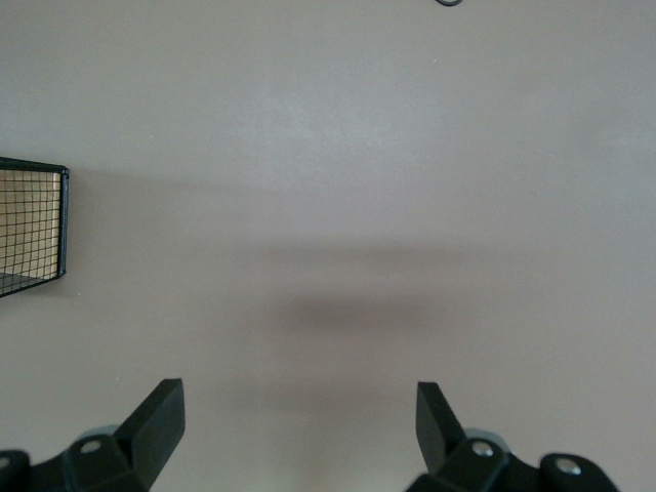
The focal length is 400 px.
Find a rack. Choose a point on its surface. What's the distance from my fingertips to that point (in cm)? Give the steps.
Where the fingertips would meet: pixel (304, 392), depth ≈ 16.4 cm
Rack: pixel (31, 226), depth ≈ 52.4 cm
Forward = object depth - fingertip depth = 52.4 - 16.4 = 36.0 cm
Right of the fingertips ≈ -38.9 cm
Down from the fingertips ≈ -8.9 cm
Straight-line distance = sqrt(forward^2 + right^2 + down^2) = sqrt(36.0^2 + (-38.9)^2 + (-8.9)^2) = 53.7 cm
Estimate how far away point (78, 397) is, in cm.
59.7
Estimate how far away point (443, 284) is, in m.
0.56
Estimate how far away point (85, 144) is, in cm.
53.7
